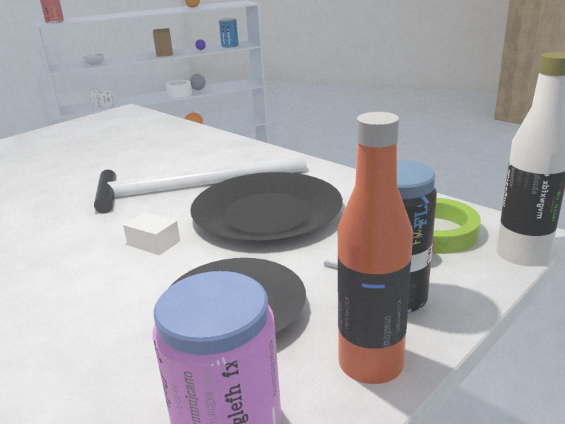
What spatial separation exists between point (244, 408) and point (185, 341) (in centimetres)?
7.0

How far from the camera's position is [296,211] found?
30.02 inches

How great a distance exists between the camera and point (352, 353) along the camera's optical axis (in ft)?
1.530

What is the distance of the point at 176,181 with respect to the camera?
847 millimetres

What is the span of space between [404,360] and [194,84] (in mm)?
1987

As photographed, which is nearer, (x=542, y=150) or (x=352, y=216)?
(x=352, y=216)

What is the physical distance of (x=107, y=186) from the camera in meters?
0.825

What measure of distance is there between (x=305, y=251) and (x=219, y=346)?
32.9 centimetres

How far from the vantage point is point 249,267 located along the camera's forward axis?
2.041ft

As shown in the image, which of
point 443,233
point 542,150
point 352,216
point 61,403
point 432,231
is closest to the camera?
point 352,216

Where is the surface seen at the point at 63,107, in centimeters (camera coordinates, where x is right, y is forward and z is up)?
(-89.1, 220.2, 42.8)

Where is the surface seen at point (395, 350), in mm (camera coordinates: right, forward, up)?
(96, 461, -118)

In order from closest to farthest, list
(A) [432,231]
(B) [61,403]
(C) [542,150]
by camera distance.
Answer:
(B) [61,403] → (A) [432,231] → (C) [542,150]

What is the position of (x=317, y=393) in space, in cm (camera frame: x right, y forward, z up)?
(3.0, 46.6, -15.7)

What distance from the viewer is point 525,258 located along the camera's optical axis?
61.6 cm

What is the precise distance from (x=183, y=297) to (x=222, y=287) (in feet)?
0.095

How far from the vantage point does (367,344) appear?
453 millimetres

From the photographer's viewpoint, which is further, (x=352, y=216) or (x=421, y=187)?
(x=421, y=187)

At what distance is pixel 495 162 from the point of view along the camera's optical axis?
2.731 metres

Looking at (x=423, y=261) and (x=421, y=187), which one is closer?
(x=421, y=187)

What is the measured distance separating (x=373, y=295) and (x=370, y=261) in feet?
0.104

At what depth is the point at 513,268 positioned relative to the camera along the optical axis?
0.616m

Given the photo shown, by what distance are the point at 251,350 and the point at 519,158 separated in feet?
1.238
